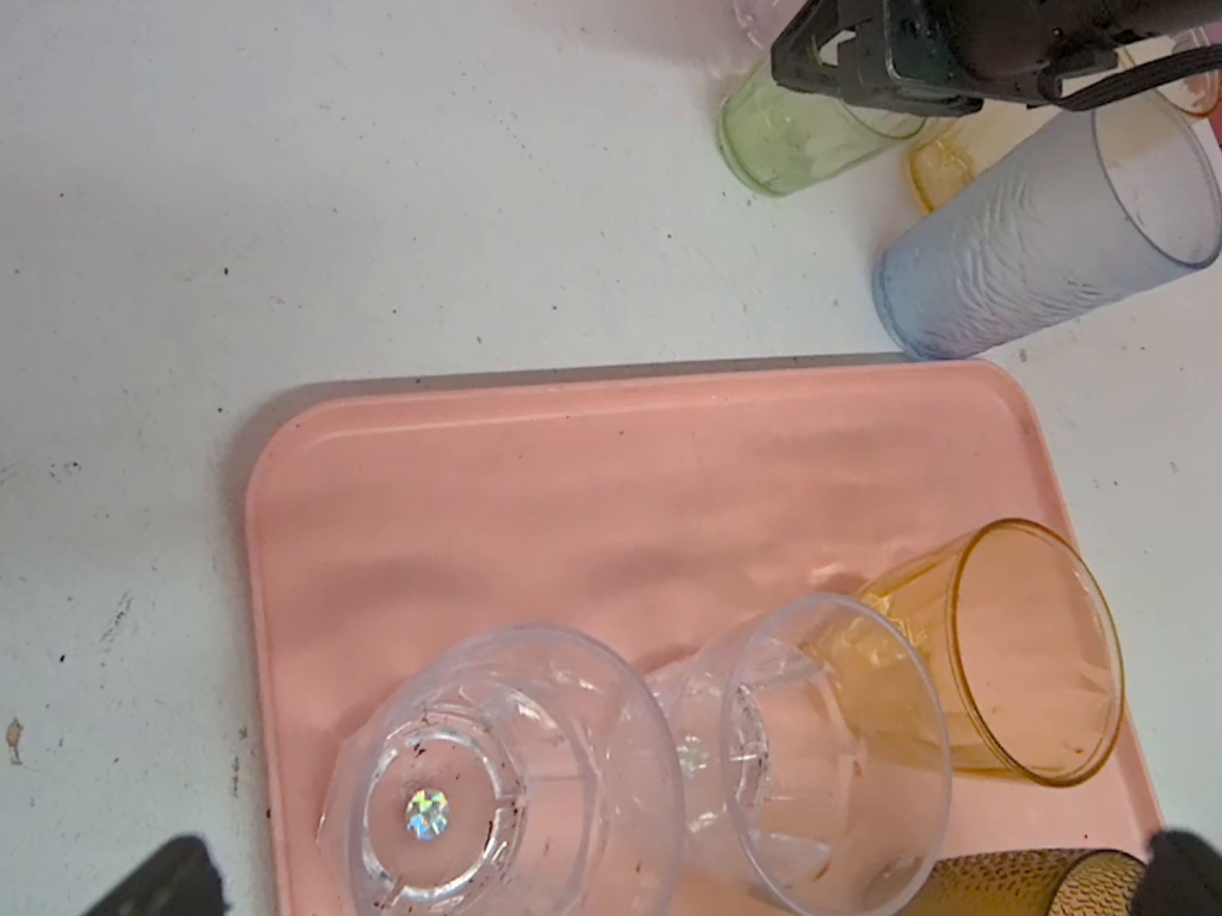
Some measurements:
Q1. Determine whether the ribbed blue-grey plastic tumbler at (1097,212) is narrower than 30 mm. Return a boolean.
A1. False

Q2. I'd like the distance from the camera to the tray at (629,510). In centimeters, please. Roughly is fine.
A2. The camera is 36 cm from the tray at (629,510).

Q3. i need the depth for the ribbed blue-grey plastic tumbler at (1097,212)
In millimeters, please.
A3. Estimated at 368 mm.

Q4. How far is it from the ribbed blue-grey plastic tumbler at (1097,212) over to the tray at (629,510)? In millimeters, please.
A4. roughly 211 mm

